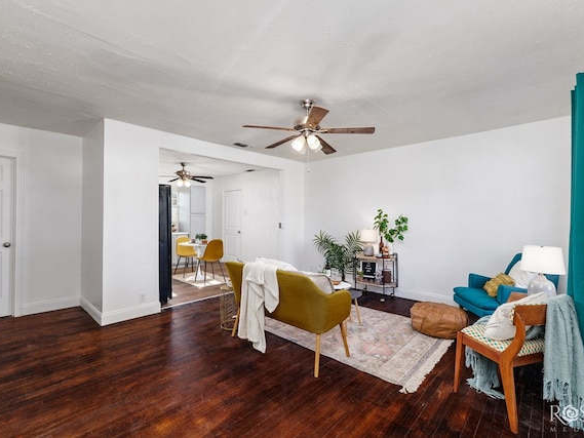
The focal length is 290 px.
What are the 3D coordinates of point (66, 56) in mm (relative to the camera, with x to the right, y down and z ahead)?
(-1674, -1202, 2097)

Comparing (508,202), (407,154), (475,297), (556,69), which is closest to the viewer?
(556,69)

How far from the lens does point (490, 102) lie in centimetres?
296

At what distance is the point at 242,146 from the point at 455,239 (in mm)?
3610

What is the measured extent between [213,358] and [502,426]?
2.25 meters

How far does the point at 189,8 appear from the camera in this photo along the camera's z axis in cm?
163

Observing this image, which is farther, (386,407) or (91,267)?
(91,267)

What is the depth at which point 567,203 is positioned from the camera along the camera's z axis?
11.2ft

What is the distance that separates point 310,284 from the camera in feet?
7.78

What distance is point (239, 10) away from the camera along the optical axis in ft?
5.39

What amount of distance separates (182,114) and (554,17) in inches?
128

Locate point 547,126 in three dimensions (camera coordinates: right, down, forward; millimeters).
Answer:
(3089, -1118, 3479)

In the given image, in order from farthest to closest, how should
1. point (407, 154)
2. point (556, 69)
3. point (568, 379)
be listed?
point (407, 154) → point (556, 69) → point (568, 379)

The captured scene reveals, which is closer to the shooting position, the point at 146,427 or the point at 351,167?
the point at 146,427

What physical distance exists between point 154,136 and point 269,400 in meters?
3.47

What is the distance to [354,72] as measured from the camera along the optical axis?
2.33 metres

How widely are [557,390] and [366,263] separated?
3.05 meters

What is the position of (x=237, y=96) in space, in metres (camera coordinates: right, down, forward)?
(-0.54, -1.21, 2.81)

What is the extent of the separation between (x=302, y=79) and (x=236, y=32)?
2.46 feet

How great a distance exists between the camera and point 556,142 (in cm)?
342

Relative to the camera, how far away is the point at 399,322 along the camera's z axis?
141 inches

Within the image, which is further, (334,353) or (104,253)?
(104,253)

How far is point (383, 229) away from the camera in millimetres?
4824
